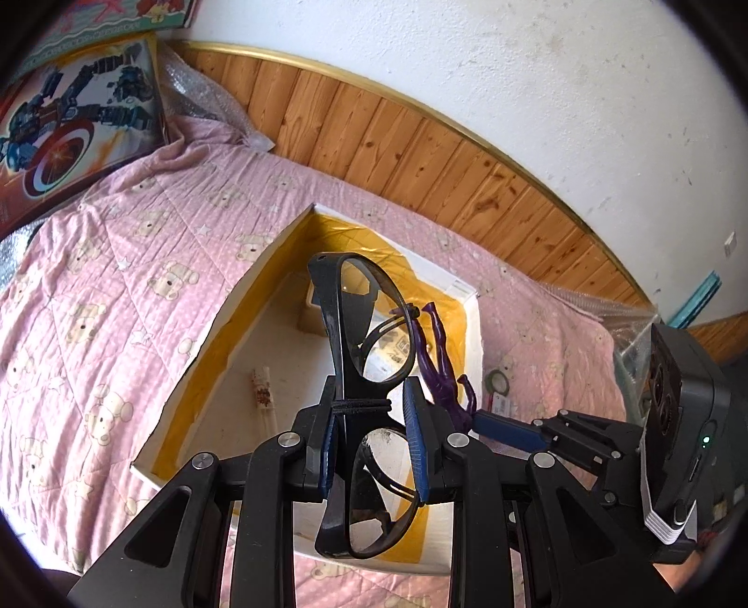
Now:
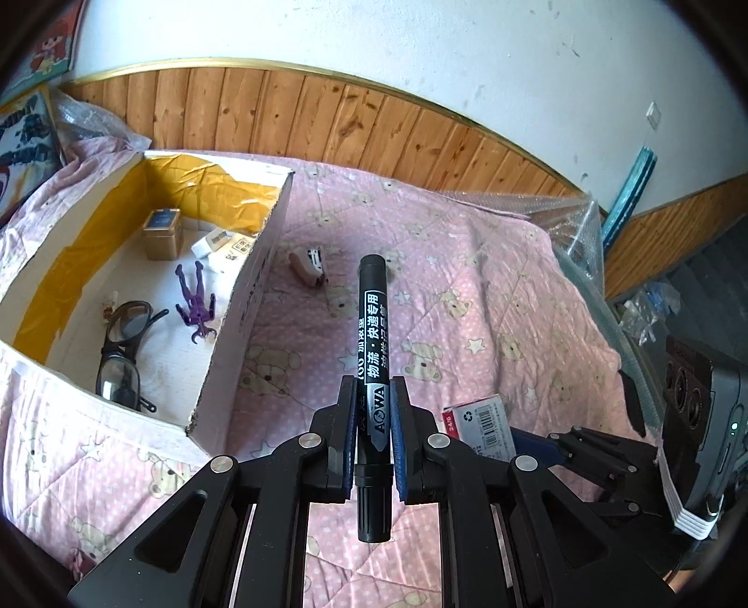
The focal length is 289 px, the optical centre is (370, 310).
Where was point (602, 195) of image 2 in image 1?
[666, 309]
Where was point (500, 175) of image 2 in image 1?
[593, 279]
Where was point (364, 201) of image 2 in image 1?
[487, 290]
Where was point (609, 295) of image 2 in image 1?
[640, 390]
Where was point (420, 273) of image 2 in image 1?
[525, 383]
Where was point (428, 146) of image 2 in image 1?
[546, 241]
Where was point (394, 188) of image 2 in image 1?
[508, 275]
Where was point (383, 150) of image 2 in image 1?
[507, 233]
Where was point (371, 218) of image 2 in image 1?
[494, 314]
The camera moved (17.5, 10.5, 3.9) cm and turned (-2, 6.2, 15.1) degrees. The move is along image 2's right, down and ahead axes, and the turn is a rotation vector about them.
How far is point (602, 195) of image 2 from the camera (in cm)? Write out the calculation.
Match in image 1: (666, 309)
Lens distortion: too large to triangulate
Depth ≈ 75.8 cm
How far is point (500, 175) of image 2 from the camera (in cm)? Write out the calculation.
Match in image 1: (593, 279)
Lens distortion: too large to triangulate
Depth ≈ 70.2 cm
